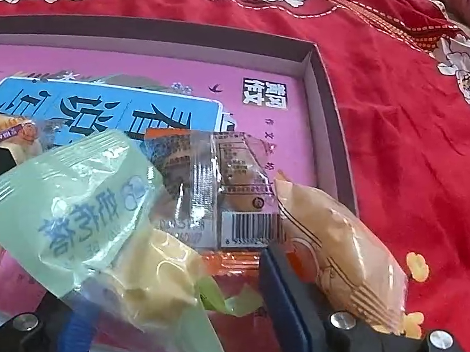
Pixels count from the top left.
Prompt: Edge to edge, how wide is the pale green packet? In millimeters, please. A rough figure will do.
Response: 37 mm

